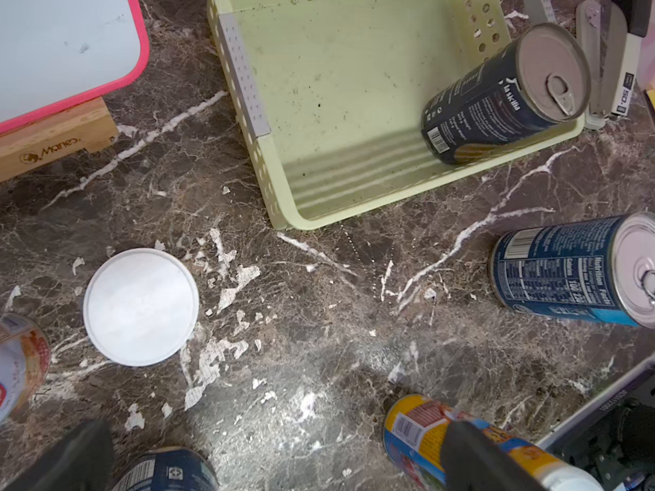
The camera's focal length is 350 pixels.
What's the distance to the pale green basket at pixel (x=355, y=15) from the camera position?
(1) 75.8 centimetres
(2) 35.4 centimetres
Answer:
(2)
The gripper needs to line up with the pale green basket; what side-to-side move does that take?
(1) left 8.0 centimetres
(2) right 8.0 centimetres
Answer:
(2)
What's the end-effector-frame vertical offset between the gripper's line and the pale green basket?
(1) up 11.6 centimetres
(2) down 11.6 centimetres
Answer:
(1)
